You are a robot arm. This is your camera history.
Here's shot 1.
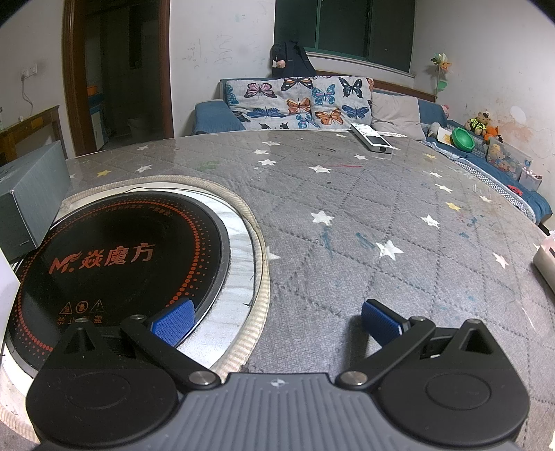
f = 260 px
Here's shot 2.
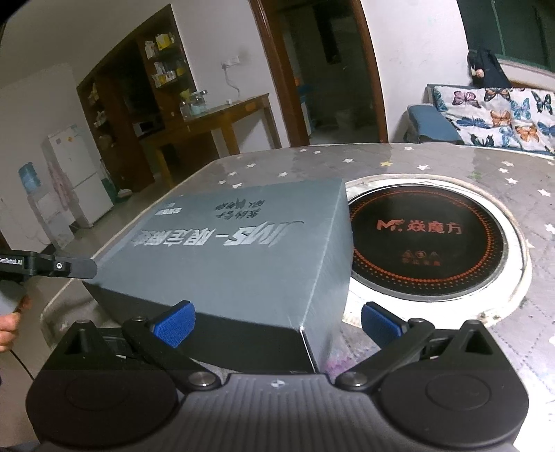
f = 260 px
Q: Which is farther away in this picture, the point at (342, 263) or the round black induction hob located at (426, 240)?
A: round black induction hob located at (426, 240)
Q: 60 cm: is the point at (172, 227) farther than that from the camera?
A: no
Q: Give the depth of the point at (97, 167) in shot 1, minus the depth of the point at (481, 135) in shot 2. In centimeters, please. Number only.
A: -83.7
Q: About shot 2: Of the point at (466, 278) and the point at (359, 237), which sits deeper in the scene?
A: point at (359, 237)
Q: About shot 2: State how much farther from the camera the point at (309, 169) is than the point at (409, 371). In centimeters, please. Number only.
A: 47.4
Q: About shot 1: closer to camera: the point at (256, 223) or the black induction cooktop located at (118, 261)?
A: black induction cooktop located at (118, 261)
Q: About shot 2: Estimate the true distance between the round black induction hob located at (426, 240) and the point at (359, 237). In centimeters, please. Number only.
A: 8.3
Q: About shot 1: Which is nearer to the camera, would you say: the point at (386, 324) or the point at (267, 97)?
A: point at (386, 324)
